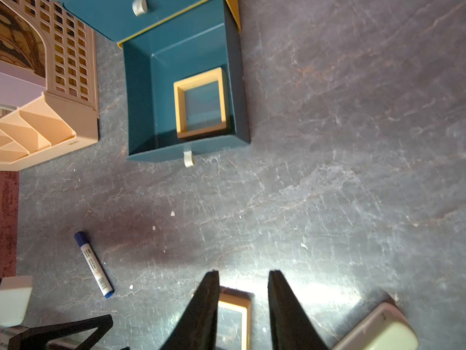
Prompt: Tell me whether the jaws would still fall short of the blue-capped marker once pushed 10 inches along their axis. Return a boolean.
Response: False

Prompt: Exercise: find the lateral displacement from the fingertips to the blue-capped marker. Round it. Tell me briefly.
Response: Roughly 11 inches to the left.

